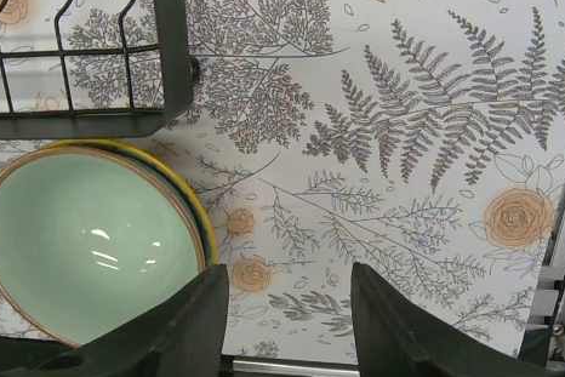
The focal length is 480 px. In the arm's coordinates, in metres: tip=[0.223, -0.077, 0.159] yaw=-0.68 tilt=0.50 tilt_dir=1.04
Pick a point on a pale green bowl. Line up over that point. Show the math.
Pale green bowl: pixel (89, 240)
Where the gripper would land: (311, 152)
Offset right in the image ≈ -0.127 m
Offset up in the image ≈ -0.043 m
Image right, in the arm's axes = (cos(yaw), sin(yaw)) = (cos(-0.68), sin(-0.68)) = (0.778, -0.629)
Image up, in the arm's axes = (-sin(yaw), cos(yaw)) = (0.629, 0.778)
Move = offset right · image right + offset up · image up = -0.127 · (0.778, -0.629) + (-0.043) · (0.629, 0.778) = (-0.126, 0.046) m
New position = tip + move = (0.223, -0.077) + (-0.126, 0.046) = (0.097, -0.031) m
Distance to move = √((-0.126)² + 0.046²) = 0.134 m
Lined up already (within 0.02 m)? 0.134 ≥ 0.02, so no
